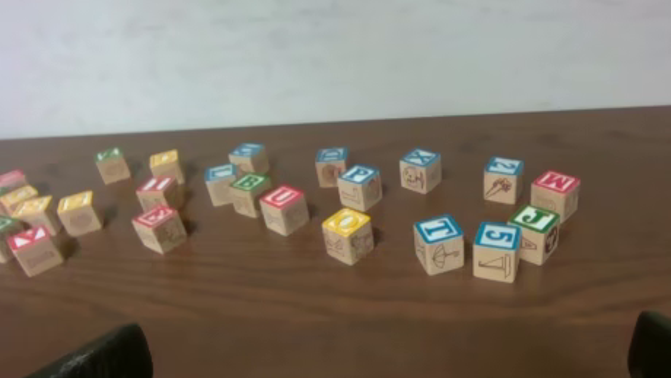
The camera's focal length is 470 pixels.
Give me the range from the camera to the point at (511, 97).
58 centimetres
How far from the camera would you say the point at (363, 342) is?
31 centimetres
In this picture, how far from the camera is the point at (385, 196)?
46 centimetres
